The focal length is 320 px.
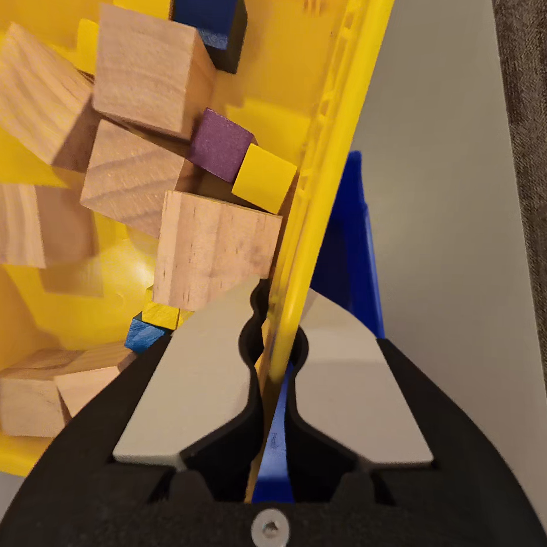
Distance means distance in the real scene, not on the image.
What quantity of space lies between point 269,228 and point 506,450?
0.287 meters

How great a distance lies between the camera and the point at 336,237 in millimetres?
310

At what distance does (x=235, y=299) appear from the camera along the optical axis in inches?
4.37

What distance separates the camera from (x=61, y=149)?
15.1 centimetres

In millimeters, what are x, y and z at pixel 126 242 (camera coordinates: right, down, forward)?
(-88, -17, 196)

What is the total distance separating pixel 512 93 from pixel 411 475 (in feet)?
3.915

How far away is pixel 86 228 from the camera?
7.56 inches

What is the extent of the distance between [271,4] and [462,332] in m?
0.268

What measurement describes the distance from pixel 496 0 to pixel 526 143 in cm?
40.5

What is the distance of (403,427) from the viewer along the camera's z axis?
0.066 m

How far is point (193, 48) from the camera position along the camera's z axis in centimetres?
14.2

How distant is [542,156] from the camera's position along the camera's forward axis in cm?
89.6

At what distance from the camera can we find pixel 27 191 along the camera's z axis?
15.7 centimetres

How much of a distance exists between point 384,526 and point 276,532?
17 mm

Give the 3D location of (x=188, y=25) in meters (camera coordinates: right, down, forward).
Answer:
(-0.036, -0.104, 0.152)

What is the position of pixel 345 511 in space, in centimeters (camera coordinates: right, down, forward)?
(1.2, 3.9, 4.7)

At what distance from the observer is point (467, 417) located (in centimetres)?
6.8
